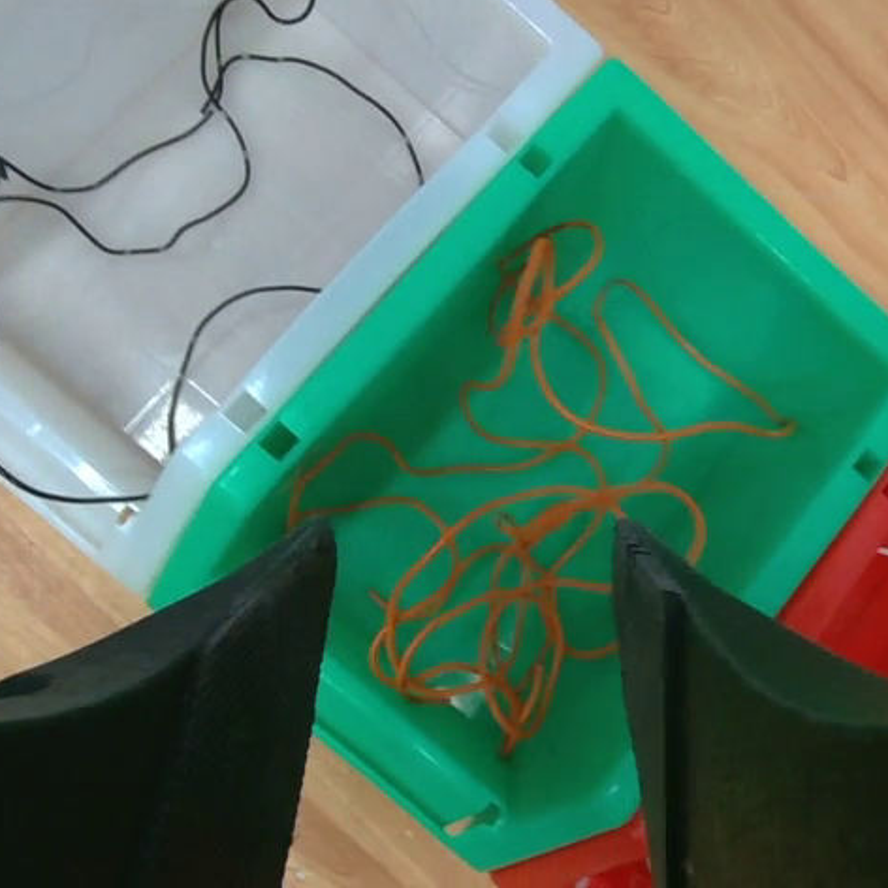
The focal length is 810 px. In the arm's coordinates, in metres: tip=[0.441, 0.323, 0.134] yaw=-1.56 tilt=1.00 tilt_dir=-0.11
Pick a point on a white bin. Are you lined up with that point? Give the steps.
White bin: at (47, 74)
Going straight down, the gripper lands at: (426, 534)
Error right in the image ≈ -0.104 m
Error up in the image ≈ 0.118 m
Image right, in the arm's axes = (cos(yaw), sin(yaw)) = (cos(-1.56), sin(-1.56)) = (0.011, -1.000)
Image up, in the arm's axes = (-sin(yaw), cos(yaw)) = (1.000, 0.011)
Move = error right × image right + error up × image up = -0.104 × (0.011, -1.000) + 0.118 × (1.000, 0.011) = (0.117, 0.105) m
Goal = tip + move = (0.441, 0.323) + (0.117, 0.105) = (0.558, 0.428) m
Length of the move = √(0.117² + 0.105²) = 0.157 m
Lined up (within 0.02 m)? 0.157 ≥ 0.02, so no
